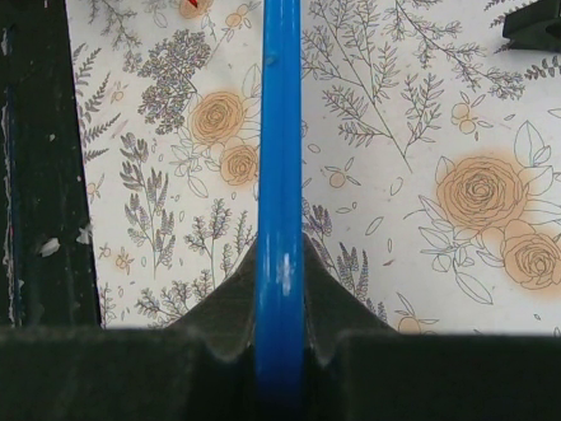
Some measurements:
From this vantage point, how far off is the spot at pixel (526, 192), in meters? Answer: Approx. 0.242 m.
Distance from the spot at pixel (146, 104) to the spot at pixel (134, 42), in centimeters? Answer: Approx. 6.2 cm.
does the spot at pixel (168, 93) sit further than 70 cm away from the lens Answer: Nope.
